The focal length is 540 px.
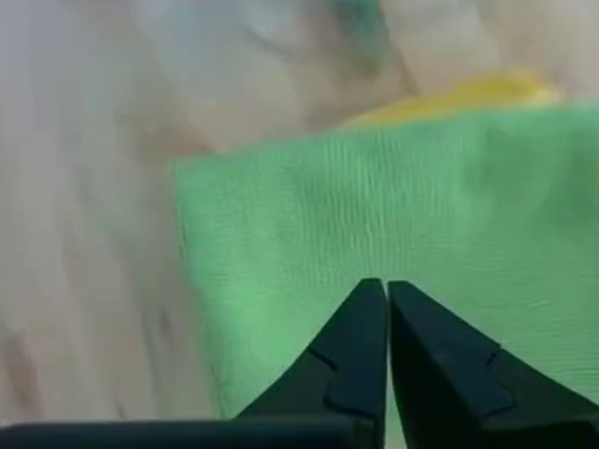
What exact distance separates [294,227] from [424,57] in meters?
0.116

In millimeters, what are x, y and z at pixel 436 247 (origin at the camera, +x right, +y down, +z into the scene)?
(44, 7, 170)

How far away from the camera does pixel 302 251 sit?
17.2 cm

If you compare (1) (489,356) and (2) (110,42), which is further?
(2) (110,42)

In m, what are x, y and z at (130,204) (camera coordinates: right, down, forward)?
(-0.076, -0.009, 0.255)

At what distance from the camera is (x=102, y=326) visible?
25.0cm

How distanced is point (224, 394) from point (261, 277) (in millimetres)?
35

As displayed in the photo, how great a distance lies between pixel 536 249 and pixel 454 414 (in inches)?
4.44

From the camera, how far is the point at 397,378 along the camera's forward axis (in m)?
0.094

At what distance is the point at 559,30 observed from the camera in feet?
0.748

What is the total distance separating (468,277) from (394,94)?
0.338ft

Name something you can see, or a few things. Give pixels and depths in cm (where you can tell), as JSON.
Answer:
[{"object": "lime green towel", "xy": [432, 237], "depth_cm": 17.0}, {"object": "yellow towel", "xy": [458, 92]}]

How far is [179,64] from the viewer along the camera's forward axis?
26.0cm

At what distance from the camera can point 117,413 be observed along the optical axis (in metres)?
0.244

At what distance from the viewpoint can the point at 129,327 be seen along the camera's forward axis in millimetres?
248

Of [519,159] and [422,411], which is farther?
[519,159]

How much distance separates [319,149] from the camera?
0.174m

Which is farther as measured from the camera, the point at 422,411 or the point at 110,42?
the point at 110,42
